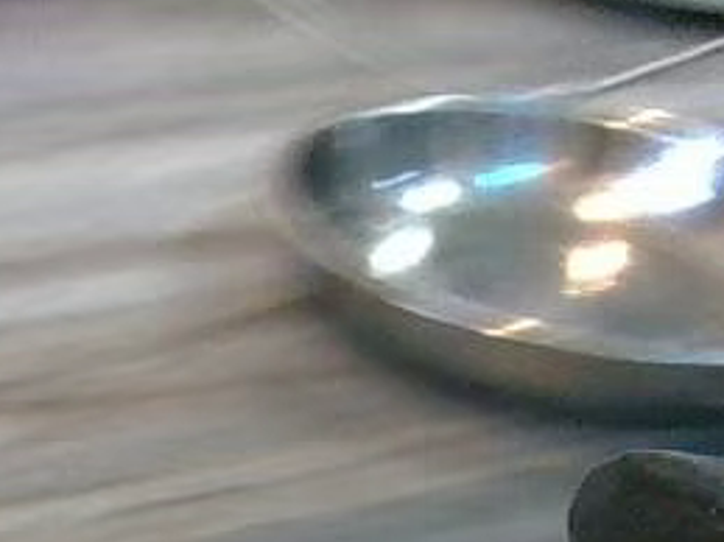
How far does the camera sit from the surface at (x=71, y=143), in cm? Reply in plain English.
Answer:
The z-distance from the camera to the surface at (x=71, y=143) is 37.4 centimetres.
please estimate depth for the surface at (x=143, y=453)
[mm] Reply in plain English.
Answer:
From the lens, the surface at (x=143, y=453) is about 223 millimetres away.
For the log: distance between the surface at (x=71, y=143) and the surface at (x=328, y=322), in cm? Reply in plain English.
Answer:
The vector from the surface at (x=71, y=143) to the surface at (x=328, y=322) has a length of 14.4 centimetres.
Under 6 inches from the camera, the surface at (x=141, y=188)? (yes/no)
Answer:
no
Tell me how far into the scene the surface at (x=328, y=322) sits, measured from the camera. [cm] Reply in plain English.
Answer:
From where the picture was taken, the surface at (x=328, y=322) is about 27.6 centimetres away.
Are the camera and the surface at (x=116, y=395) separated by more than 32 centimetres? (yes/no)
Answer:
no
